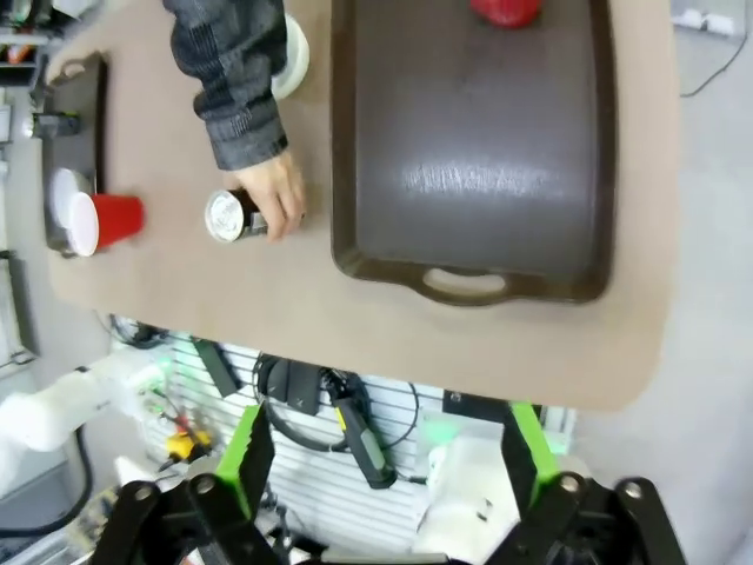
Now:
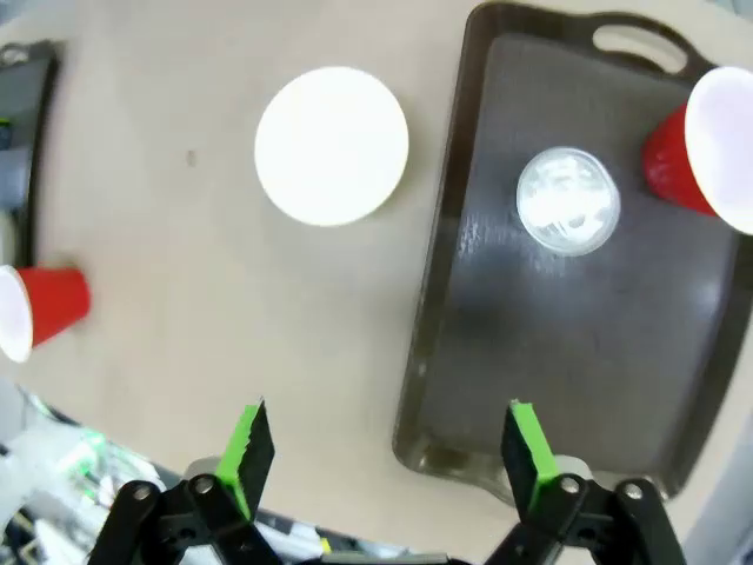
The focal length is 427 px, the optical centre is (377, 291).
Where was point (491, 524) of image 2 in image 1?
[435, 339]
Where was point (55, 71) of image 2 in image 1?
[106, 72]
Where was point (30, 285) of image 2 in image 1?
[98, 202]
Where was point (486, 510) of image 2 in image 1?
[427, 323]
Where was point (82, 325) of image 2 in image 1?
[137, 238]
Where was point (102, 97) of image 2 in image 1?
[140, 79]
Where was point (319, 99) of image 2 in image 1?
hidden
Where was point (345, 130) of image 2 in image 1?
hidden
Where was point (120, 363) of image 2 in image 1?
[166, 258]
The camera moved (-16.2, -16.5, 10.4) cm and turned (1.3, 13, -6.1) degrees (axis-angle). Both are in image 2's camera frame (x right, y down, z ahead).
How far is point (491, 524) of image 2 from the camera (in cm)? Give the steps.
In image 1: (435, 339)
Lens distortion: too large to triangulate
Depth ≈ 37.0 cm
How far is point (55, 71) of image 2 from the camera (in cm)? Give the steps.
In image 1: (106, 72)
Lens distortion: too large to triangulate
Depth ≈ 38.1 cm
